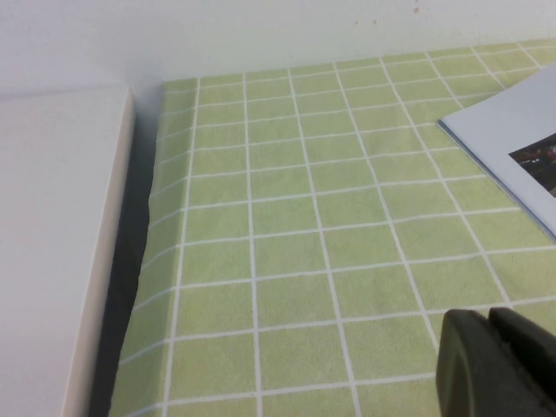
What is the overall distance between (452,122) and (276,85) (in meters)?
0.186

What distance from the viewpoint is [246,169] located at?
0.440 metres

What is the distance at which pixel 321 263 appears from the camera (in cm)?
34.9

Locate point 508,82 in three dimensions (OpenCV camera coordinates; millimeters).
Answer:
(223, -127, 505)

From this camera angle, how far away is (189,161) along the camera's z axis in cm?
45.8

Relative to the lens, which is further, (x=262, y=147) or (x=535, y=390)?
(x=262, y=147)

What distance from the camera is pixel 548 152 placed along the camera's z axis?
0.414m

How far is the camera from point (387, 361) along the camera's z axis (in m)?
0.289

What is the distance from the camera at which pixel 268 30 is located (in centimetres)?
55.8

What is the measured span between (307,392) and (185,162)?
247 mm

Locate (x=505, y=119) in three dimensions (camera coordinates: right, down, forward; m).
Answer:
(0.199, -0.083, 0.456)

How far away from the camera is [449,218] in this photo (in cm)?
36.9

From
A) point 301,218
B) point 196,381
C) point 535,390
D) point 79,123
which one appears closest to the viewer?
point 535,390

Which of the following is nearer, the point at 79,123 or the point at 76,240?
the point at 76,240

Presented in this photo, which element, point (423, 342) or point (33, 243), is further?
point (33, 243)

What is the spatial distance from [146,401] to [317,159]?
9.40 inches

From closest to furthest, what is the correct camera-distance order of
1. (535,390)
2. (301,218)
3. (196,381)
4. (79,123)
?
1. (535,390)
2. (196,381)
3. (301,218)
4. (79,123)

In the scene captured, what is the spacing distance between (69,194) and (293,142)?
19.9 cm

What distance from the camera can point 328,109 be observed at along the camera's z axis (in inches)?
19.80

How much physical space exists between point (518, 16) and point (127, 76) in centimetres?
42.5

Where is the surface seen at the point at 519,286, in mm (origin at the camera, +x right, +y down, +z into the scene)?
(147, 43, 319)

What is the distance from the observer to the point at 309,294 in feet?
1.083

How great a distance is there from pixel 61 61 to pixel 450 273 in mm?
464
